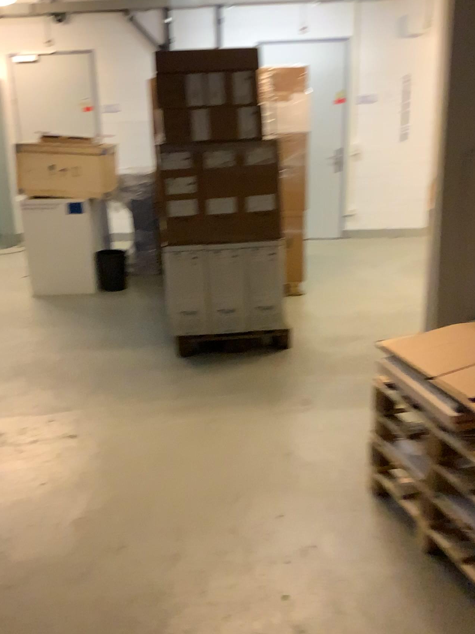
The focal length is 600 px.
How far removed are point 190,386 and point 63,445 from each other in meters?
0.87

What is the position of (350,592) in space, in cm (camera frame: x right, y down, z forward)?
(38, 91, 202)

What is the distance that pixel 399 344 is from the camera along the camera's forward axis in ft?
7.78

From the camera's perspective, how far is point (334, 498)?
251 cm

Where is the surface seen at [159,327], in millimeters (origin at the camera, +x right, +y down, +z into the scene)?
(-596, 78, 4579)

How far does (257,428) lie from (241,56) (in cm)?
215

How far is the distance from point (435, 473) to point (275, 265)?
6.55ft

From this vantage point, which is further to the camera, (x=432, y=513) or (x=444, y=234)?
(x=444, y=234)

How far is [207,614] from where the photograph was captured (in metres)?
1.96

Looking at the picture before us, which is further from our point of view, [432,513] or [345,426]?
[345,426]

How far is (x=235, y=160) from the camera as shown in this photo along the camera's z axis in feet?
12.1

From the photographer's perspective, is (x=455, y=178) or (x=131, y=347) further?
(x=131, y=347)

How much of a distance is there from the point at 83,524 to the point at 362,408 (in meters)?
1.59

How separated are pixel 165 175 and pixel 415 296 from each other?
2374 mm

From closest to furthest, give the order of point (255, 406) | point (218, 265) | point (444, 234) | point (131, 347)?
point (444, 234) → point (255, 406) → point (218, 265) → point (131, 347)

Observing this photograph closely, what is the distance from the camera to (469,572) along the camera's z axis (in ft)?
6.58

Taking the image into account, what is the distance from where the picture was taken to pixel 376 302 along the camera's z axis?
4892 mm

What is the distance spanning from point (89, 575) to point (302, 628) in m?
0.77

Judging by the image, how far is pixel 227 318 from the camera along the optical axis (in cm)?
396

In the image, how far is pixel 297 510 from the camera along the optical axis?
8.03ft

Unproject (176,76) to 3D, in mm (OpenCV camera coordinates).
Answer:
(-360, -1418, 3495)

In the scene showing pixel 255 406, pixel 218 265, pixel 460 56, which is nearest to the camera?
pixel 460 56

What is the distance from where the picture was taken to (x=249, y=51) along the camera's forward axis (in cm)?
352
